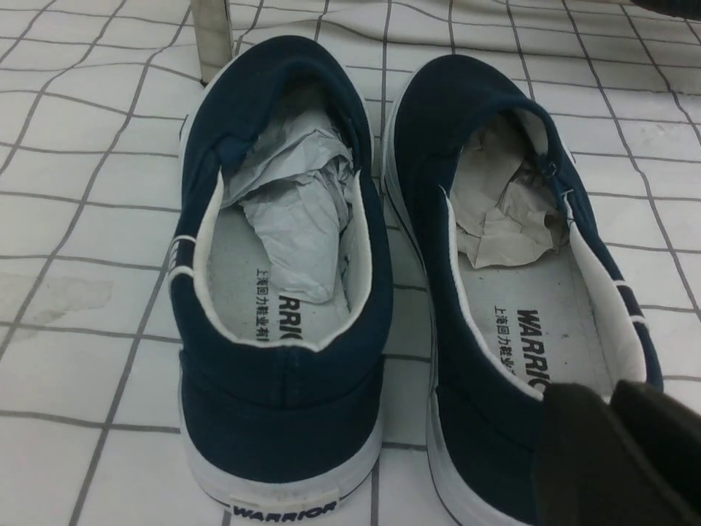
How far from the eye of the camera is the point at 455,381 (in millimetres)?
201

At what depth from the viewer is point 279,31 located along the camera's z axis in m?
0.46

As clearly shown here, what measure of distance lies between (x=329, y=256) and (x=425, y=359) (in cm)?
5.7

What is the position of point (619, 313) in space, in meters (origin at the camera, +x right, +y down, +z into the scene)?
(0.083, 0.016, 0.205)

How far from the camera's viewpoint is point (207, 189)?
23.8cm

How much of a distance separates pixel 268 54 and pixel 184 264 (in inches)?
4.68

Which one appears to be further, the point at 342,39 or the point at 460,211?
the point at 342,39

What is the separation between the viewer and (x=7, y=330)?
10.15 inches

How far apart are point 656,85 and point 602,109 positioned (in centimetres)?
5.9

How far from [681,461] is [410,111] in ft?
0.78

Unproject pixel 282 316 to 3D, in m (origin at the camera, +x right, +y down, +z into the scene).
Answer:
(-0.025, 0.020, 0.244)

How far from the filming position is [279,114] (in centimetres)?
26.6

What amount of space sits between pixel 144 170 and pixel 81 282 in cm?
8.1

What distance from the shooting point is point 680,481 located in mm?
90

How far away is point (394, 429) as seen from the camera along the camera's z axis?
0.24m

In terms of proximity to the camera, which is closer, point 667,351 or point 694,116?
point 667,351

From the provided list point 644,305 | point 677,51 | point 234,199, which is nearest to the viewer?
point 234,199

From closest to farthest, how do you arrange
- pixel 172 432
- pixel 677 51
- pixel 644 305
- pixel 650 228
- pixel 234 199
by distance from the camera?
pixel 172 432
pixel 234 199
pixel 644 305
pixel 650 228
pixel 677 51

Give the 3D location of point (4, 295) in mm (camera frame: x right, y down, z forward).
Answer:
(-142, 13, 271)

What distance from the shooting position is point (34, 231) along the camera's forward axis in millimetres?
300

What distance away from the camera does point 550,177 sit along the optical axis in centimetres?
25.5

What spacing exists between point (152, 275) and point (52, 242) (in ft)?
0.17

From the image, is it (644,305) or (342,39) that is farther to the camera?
(342,39)
